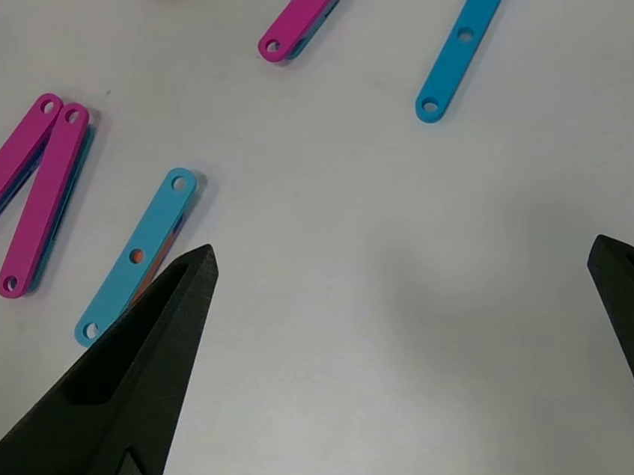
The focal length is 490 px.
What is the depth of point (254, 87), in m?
0.31
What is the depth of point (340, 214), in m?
0.29
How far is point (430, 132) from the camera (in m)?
0.29
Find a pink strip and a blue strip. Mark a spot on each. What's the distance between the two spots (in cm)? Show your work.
Pink strip: pixel (31, 236), depth ≈ 29.7 cm
Blue strip: pixel (161, 221), depth ≈ 28.7 cm
Gap across the image ≈ 8.5 cm
Depth gap = 29.7 − 28.7 = 1.0 cm
Distance = √(gap across the image² + depth gap²) = √(8.5² + 1.0²) = 8.6 cm
